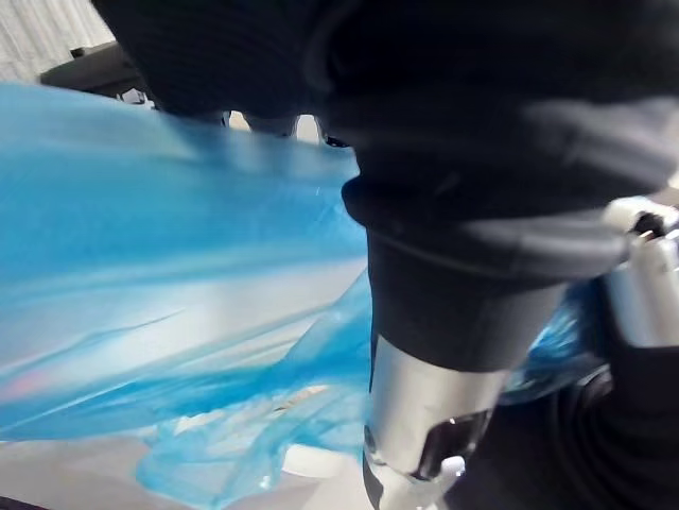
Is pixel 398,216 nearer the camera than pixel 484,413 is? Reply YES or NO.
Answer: YES
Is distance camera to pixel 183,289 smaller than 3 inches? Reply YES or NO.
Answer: NO
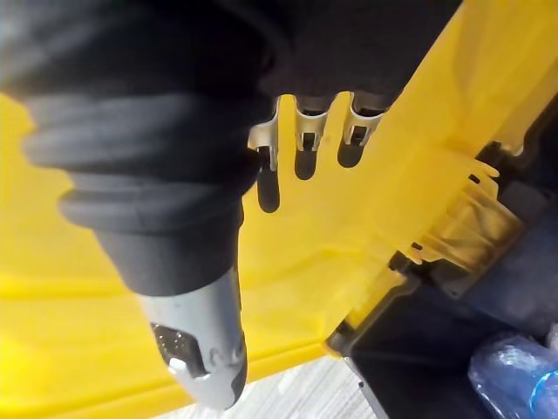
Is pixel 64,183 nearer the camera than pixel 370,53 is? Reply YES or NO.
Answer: NO
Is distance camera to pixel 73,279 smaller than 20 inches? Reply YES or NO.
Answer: YES
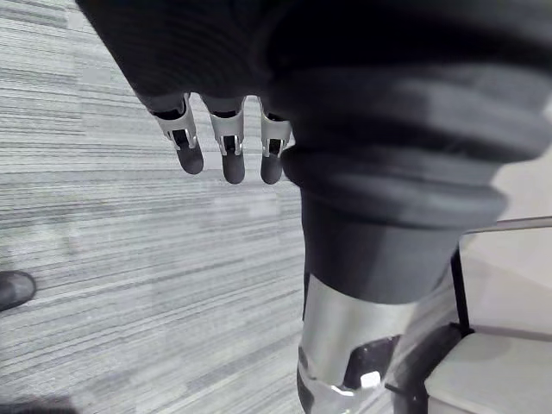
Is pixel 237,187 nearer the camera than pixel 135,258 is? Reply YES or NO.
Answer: NO
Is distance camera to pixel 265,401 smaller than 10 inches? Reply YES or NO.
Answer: NO
